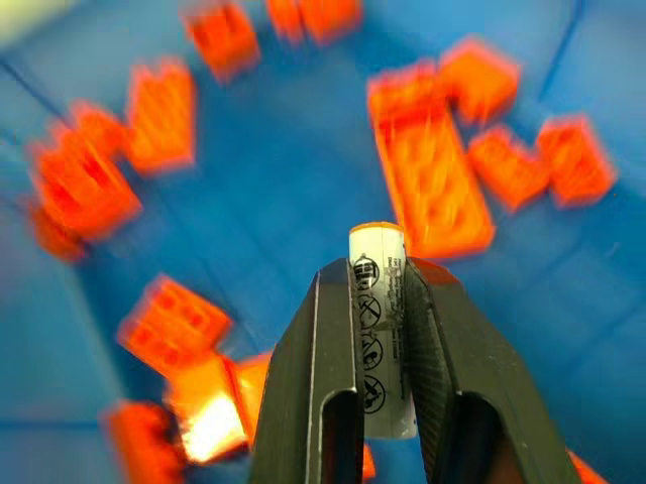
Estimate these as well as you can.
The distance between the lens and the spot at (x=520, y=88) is 7.0in.
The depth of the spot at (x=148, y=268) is 7.1in.
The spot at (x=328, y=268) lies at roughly 3.5in from the camera.
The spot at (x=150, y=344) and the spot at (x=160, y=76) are 6.1in apart.
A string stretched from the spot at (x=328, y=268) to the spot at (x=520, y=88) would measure 5.7in.
